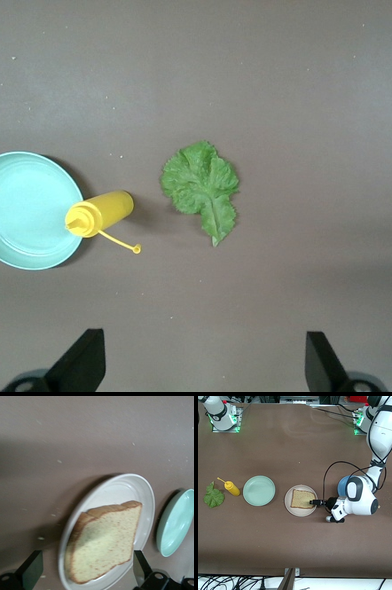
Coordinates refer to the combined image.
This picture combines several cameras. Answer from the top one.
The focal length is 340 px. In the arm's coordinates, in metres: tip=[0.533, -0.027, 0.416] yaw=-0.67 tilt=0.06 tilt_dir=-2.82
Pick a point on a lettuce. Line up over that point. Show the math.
Lettuce: at (202, 188)
Where the gripper would land: (229, 208)
Gap right in the picture: about -0.044 m
Gap up in the picture: about 0.035 m
Picture right, in the arm's axes = (cos(yaw), sin(yaw)) = (cos(-0.67), sin(-0.67)) = (0.784, -0.621)
Picture up, in the arm's axes = (-sin(yaw), cos(yaw)) = (0.621, 0.784)
Move = gap right * picture right + gap up * picture up = -0.044 * (0.784, -0.621) + 0.035 * (0.621, 0.784) = (-0.013, 0.055) m
Goal = tip + move = (0.533, -0.027) + (-0.013, 0.055) = (0.520, 0.028) m
Length of the move = sqrt((-0.013)^2 + 0.055^2) = 0.057 m
Lined up before moving (within 0.02 m)? 0.057 >= 0.02, so no
